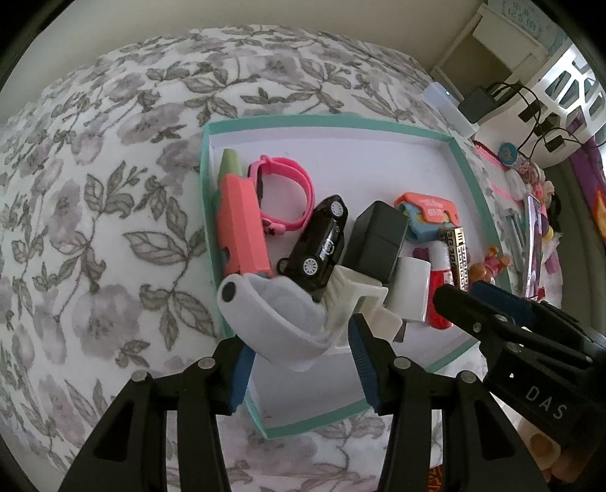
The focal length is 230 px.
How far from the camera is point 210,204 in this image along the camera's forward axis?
146 millimetres

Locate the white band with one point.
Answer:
(280, 322)

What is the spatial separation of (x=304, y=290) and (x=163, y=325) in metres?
0.105

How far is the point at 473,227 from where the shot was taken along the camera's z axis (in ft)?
0.753

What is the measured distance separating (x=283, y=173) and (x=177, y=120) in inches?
5.23

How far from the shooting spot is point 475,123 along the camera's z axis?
0.272 m

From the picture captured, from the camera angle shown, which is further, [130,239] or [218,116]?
[218,116]

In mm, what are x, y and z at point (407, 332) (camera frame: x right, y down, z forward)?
(90, 62, 178)

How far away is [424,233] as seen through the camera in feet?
0.595

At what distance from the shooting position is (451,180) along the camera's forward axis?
0.784 feet

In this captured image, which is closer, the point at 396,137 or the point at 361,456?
the point at 361,456

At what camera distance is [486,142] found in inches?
12.16

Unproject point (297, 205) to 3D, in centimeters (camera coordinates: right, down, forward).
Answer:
(-0.3, -4.3, 18.1)

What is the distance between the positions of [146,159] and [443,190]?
31.7 cm

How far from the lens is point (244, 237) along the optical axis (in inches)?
5.03

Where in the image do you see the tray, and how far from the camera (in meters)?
(470, 182), 0.224 meters

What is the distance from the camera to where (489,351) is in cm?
7.5

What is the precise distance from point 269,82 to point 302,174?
0.159m

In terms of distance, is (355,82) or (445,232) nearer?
(445,232)
